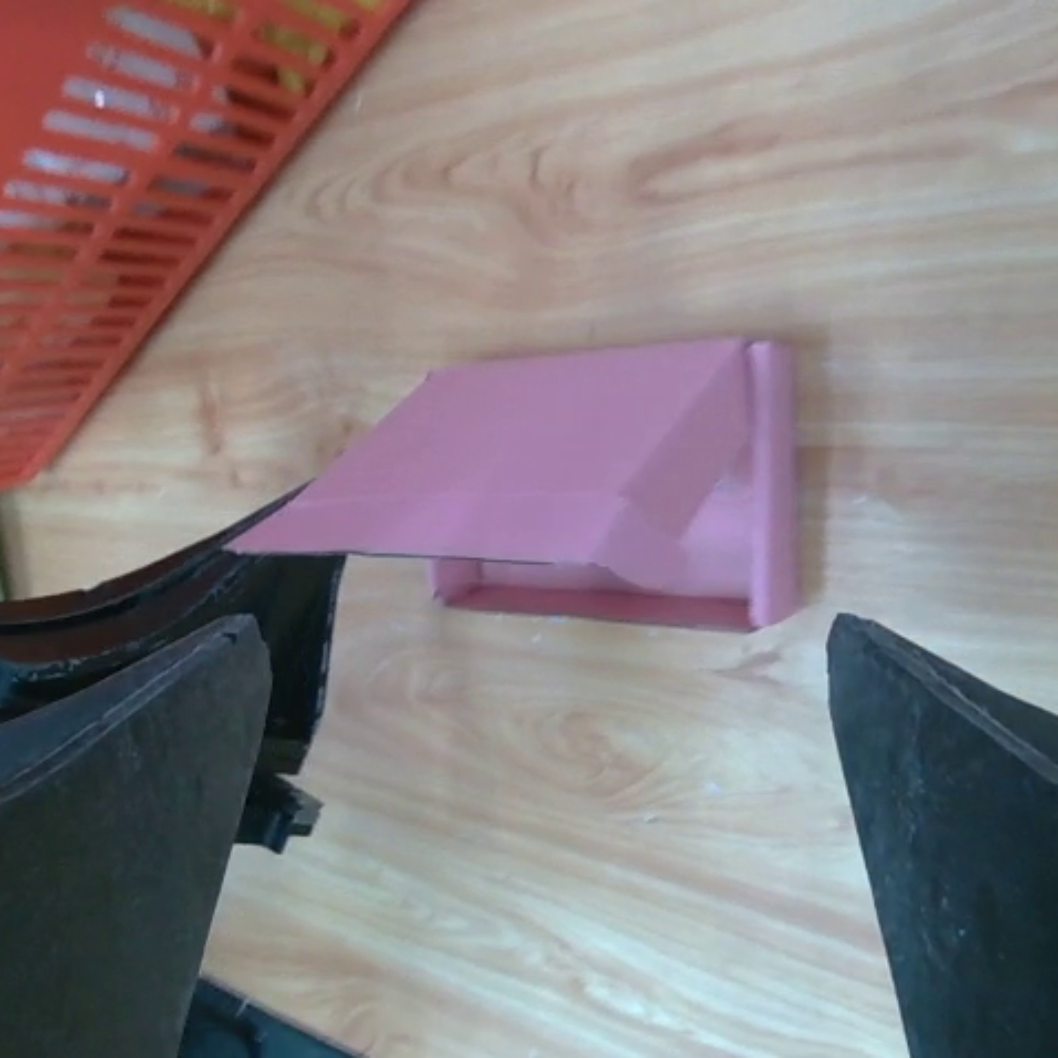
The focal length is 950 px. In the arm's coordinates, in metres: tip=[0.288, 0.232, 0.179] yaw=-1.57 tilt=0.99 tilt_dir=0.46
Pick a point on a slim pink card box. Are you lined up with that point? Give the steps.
Slim pink card box: at (585, 474)
Where the gripper would land if lowered vertically: (841, 567)
Offset right in the picture ≈ -0.034 m
Offset up in the picture ≈ 0.027 m
Picture right, in the arm's axes = (cos(yaw), sin(yaw)) = (cos(-1.57), sin(-1.57)) = (0.001, -1.000)
Picture up, in the arm's axes = (-sin(yaw), cos(yaw)) = (1.000, 0.001)
Move = offset right * picture right + offset up * picture up = -0.034 * (0.001, -1.000) + 0.027 * (1.000, 0.001) = (0.027, 0.034) m
New position = tip + move = (0.288, 0.232) + (0.027, 0.034) = (0.315, 0.266) m
Distance to move = sqrt(0.027^2 + 0.034^2) = 0.043 m
Lined up (within 0.02 m)? 0.043 >= 0.02, so no
